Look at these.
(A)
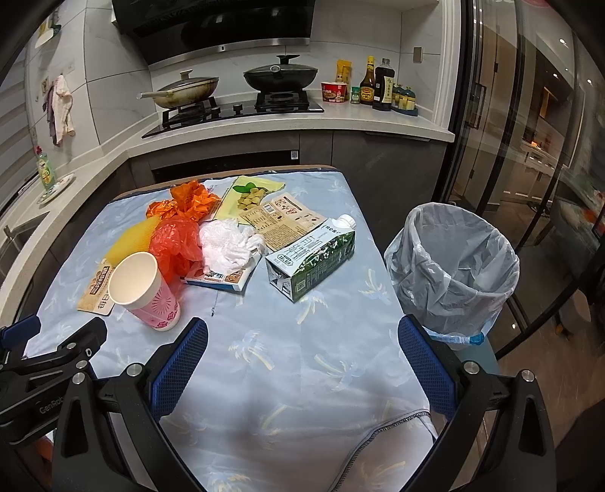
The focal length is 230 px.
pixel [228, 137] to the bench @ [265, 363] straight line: 75 centimeters
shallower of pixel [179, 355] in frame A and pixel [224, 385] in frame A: pixel [179, 355] in frame A
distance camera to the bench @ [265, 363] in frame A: 22 centimeters
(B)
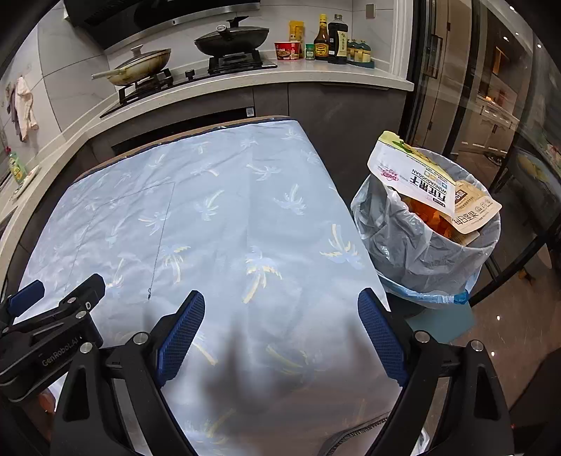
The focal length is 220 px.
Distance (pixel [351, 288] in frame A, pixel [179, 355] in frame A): 24 centimeters
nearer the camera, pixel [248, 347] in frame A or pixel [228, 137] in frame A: pixel [248, 347] in frame A
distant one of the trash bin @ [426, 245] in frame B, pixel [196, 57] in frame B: pixel [196, 57] in frame B
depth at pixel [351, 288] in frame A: 29 centimeters
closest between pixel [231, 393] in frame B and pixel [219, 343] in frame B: pixel [231, 393] in frame B
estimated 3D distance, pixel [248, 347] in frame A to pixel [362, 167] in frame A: 81 centimeters
